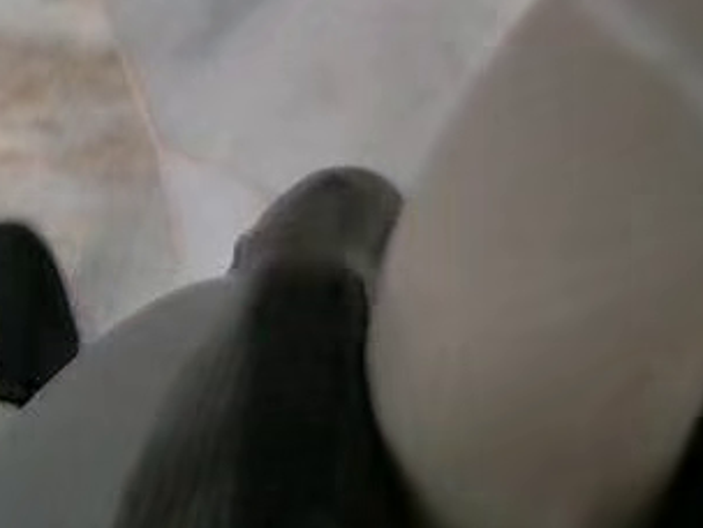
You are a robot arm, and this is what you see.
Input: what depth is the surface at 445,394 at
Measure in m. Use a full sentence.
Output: Relative to the camera, the surface at 445,394 sits at a depth of 0.064 m.
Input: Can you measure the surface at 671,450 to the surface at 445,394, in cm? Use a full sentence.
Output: The real-world distance between the surface at 671,450 and the surface at 445,394 is approximately 1.7 cm.
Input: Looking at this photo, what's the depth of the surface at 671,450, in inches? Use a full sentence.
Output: The distance between the lens and the surface at 671,450 is 2.7 in.
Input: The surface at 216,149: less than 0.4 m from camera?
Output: No.
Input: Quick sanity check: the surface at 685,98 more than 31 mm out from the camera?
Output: Yes.
